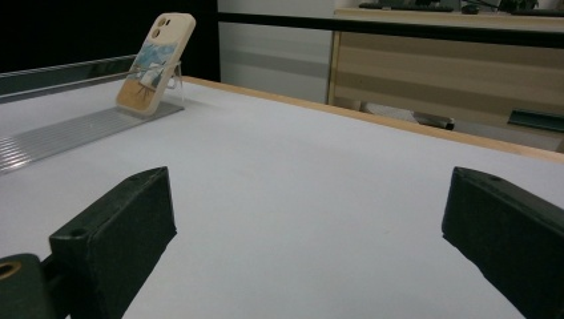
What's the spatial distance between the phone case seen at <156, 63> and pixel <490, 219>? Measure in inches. 18 in.
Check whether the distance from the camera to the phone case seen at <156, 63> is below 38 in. Yep.
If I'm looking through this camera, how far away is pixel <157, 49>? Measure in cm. 43 cm.
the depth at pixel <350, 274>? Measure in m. 0.19 m.
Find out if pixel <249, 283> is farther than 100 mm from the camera Yep.
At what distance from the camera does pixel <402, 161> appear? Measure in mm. 326 mm.
